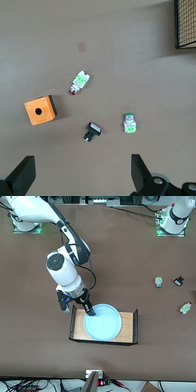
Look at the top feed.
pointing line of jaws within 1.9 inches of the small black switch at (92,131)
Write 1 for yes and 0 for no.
0
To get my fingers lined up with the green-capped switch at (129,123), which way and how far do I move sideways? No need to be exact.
5 inches to the right
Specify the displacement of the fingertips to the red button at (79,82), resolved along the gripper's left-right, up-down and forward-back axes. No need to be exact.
2 inches to the left / 3 inches up / 15 inches forward
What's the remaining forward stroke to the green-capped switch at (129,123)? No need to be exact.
15 inches
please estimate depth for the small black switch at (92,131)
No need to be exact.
22 inches
